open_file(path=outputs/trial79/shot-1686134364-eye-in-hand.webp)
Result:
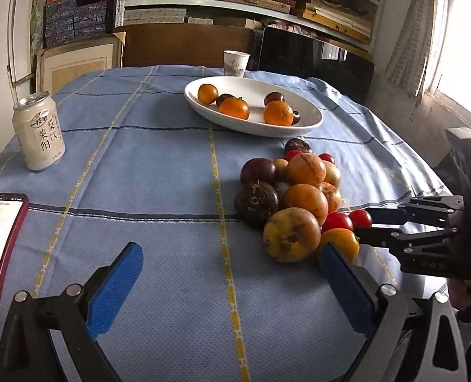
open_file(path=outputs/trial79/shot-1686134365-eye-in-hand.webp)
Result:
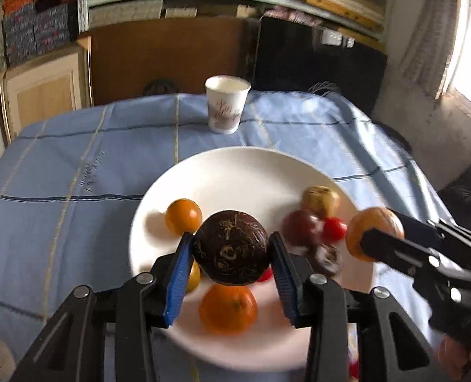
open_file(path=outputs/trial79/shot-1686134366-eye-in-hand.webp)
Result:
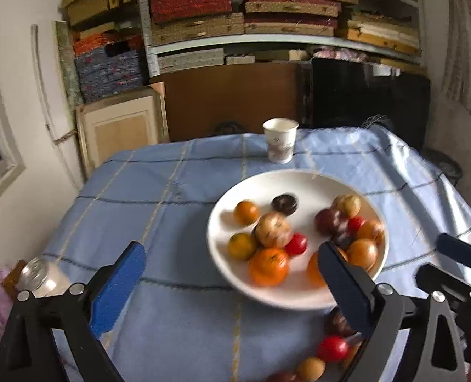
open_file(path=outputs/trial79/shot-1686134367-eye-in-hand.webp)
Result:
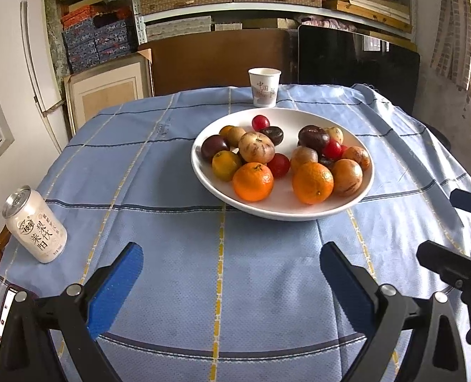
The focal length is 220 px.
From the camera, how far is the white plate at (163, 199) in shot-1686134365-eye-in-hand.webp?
22.5 cm

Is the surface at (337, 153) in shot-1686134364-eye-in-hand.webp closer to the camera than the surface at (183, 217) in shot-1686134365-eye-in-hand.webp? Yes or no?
no

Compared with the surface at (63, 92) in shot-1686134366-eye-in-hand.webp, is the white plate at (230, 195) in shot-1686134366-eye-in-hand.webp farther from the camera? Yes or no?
no

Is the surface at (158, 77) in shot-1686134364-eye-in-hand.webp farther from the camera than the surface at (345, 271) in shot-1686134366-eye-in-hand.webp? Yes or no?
yes

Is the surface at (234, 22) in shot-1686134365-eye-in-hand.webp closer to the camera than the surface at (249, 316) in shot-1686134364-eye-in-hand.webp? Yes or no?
no

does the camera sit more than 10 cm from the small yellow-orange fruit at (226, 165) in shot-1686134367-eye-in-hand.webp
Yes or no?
yes

